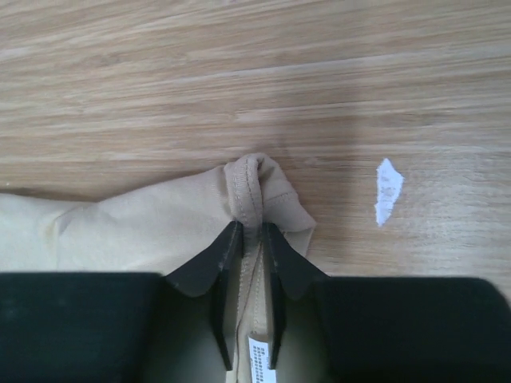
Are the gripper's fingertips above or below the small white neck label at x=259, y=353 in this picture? Above.
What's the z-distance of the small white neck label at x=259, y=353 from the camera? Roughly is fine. Approximately 0.17 m.
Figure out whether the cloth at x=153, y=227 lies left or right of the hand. Left.
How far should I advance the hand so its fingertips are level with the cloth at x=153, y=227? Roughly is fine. 0.01 m.
